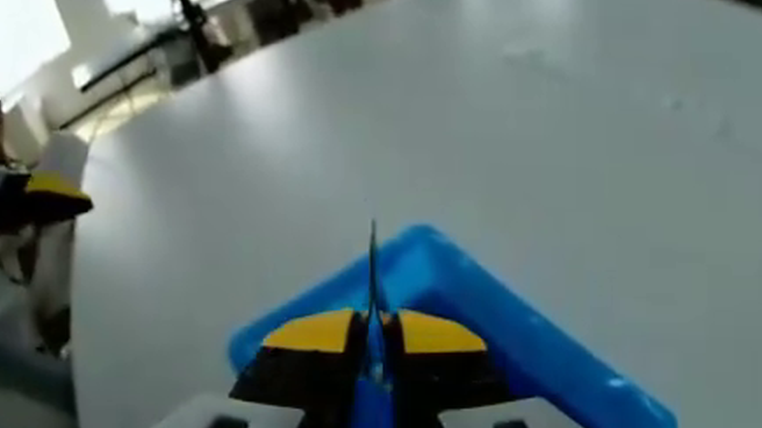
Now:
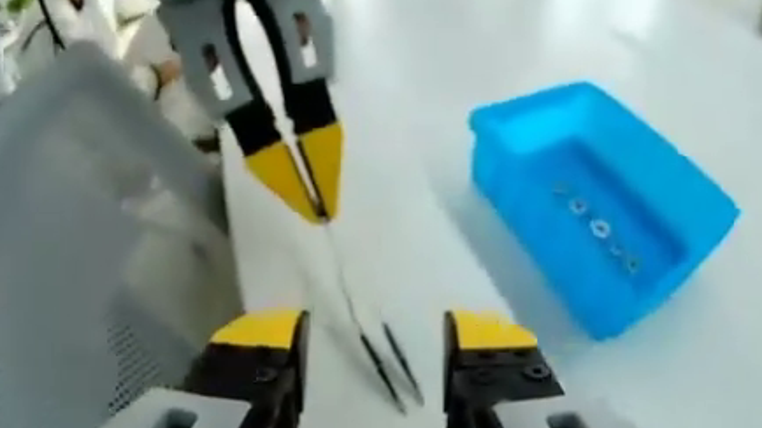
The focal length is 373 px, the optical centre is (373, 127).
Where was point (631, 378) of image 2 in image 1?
out of view
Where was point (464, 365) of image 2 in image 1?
on the gripper
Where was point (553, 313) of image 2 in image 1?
out of view
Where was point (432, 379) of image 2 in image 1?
out of view
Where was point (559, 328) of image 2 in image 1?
out of view
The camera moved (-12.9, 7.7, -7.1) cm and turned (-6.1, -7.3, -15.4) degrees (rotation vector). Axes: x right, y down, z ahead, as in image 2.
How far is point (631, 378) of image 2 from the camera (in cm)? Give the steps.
In image 1: out of view, so can't triangulate
Estimated depth ≈ 12.8 cm
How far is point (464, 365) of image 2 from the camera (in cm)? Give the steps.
In image 1: it moves with the camera, so can't triangulate
Estimated depth ≈ 7.0 cm
